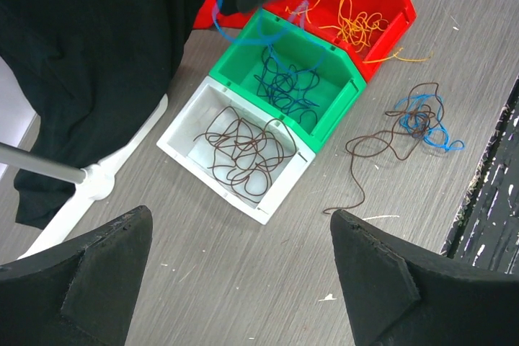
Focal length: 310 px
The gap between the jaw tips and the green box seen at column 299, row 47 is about 35.6 centimetres.
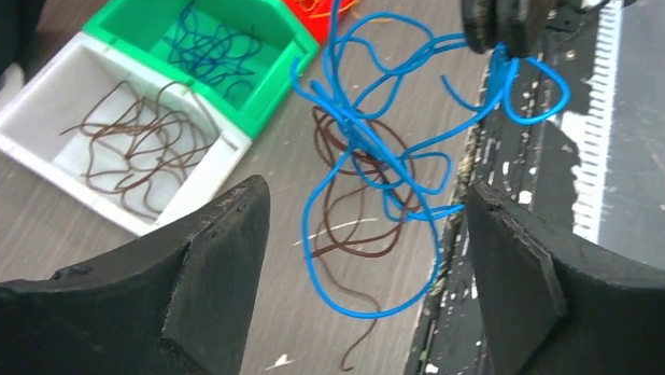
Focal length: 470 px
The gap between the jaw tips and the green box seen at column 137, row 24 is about 41.5 centimetres.
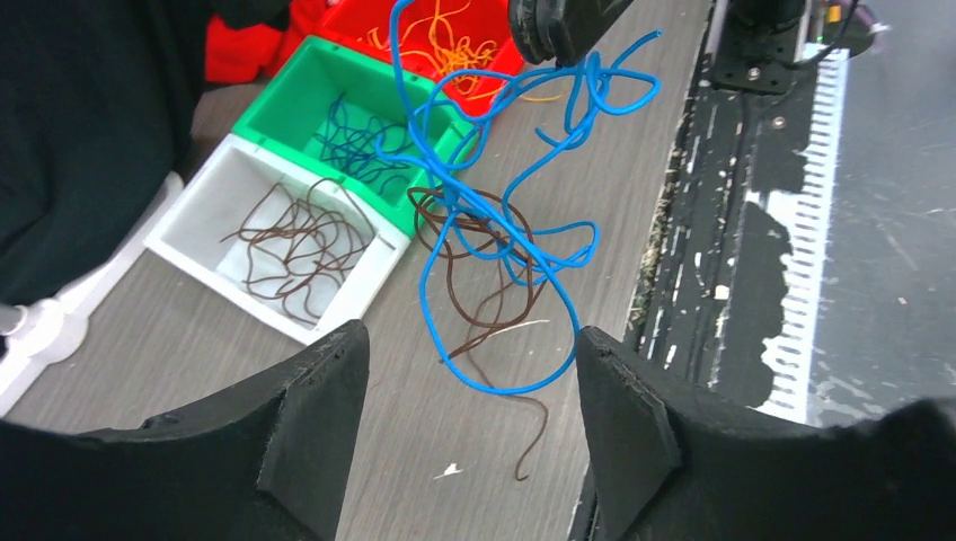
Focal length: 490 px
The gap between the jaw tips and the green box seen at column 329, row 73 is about 41.7 centimetres.
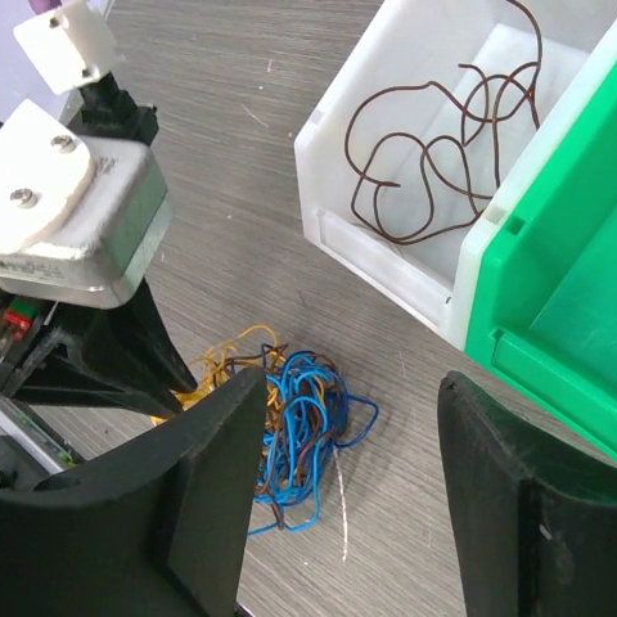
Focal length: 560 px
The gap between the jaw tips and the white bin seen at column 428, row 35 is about 22.2 centimetres.
